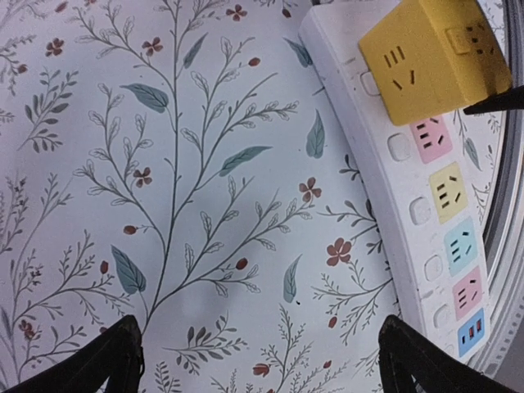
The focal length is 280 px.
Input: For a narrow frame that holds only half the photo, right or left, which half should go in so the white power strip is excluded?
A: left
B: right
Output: A
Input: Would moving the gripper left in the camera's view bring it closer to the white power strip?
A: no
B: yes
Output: A
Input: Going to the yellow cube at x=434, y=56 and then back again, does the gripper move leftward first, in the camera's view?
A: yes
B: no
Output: B
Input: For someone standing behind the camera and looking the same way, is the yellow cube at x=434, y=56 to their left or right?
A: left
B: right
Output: B
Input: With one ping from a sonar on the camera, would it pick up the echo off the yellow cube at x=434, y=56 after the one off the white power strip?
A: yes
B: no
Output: B
